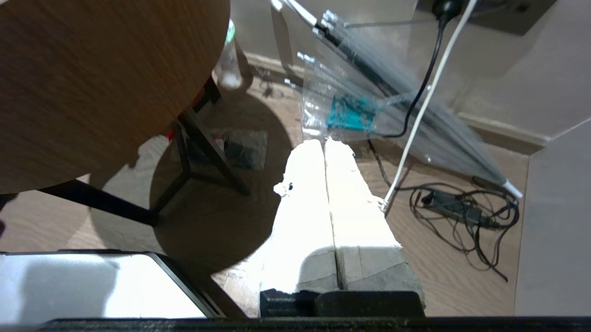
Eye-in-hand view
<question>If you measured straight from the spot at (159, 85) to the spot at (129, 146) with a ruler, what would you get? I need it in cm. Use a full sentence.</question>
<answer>The segment joining the spot at (159, 85) and the spot at (129, 146) has a length of 7 centimeters.</answer>
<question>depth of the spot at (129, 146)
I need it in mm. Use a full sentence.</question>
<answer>The z-distance from the camera to the spot at (129, 146) is 266 millimeters.</answer>
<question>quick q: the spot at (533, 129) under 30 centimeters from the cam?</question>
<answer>No</answer>
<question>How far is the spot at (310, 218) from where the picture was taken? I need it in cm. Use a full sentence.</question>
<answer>Measured from the camera, the spot at (310, 218) is 8 centimeters away.</answer>
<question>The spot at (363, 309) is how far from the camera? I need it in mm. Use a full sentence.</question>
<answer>From the lens, the spot at (363, 309) is about 63 millimeters away.</answer>
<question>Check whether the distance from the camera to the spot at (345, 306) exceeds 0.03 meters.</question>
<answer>Yes</answer>
